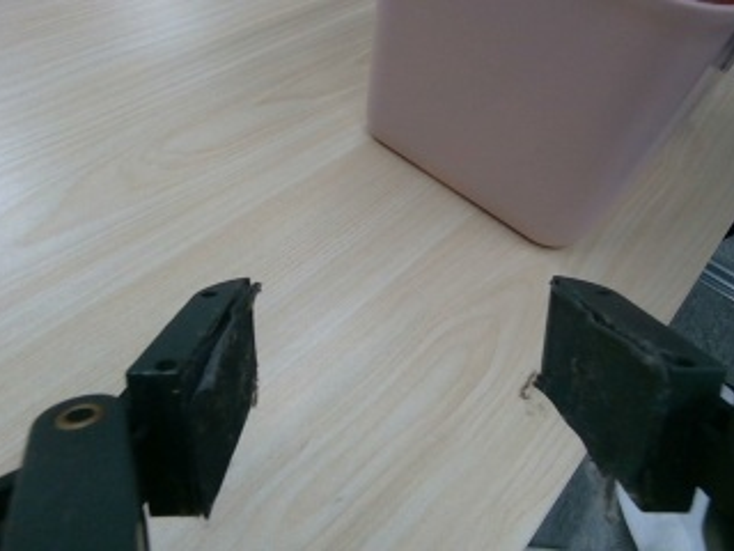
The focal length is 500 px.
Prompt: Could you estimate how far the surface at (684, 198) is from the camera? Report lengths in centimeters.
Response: 30.1 cm

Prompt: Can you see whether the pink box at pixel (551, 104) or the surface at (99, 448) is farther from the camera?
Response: The pink box at pixel (551, 104)

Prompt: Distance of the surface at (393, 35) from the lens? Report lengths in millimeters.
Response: 247 mm

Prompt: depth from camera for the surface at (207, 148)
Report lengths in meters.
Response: 0.282 m

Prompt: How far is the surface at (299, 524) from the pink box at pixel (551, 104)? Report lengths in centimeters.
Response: 19.1 cm

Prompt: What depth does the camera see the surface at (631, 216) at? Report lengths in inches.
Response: 11.2 in

